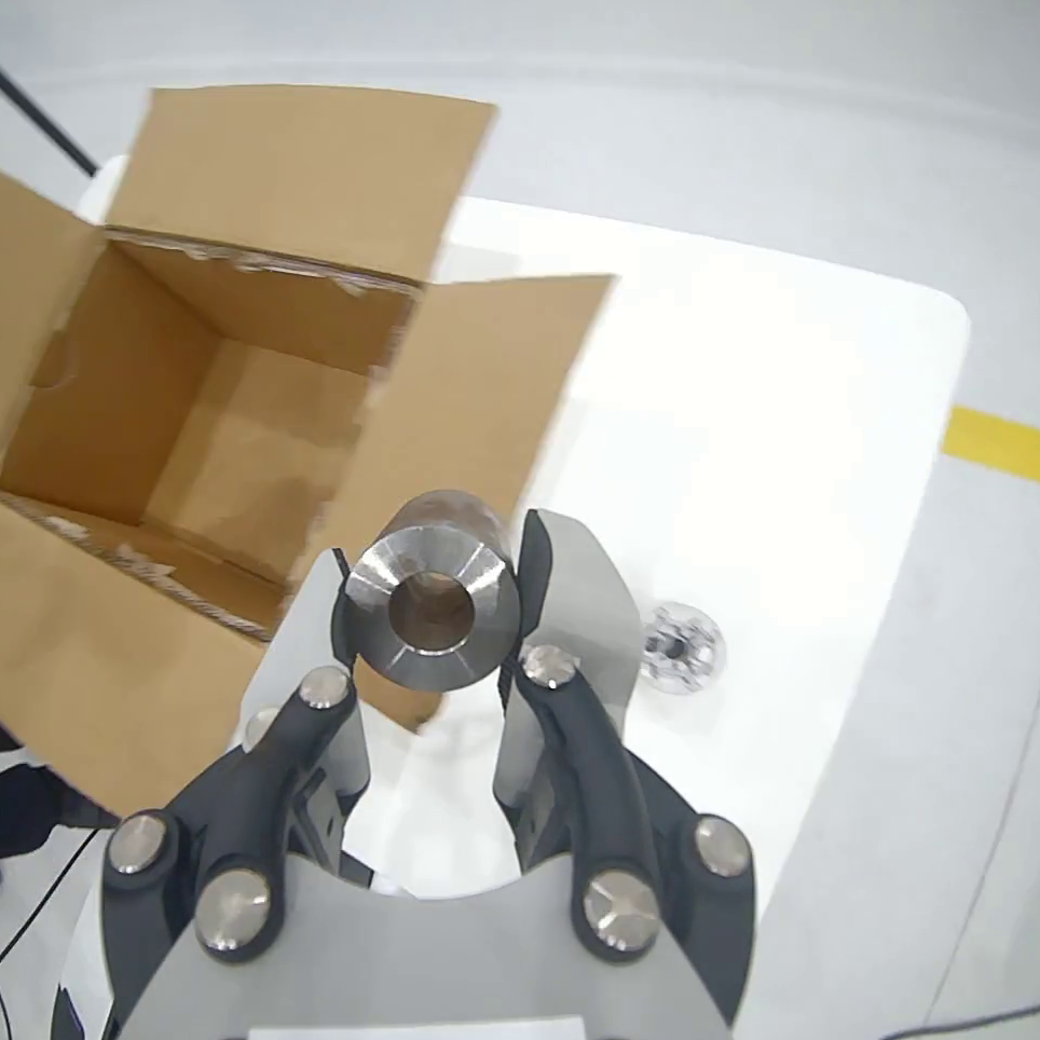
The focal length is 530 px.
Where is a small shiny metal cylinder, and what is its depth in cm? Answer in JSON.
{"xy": [436, 596], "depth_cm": 11.4}
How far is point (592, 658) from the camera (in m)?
0.09
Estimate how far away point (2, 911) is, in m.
1.15
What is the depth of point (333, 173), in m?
0.35
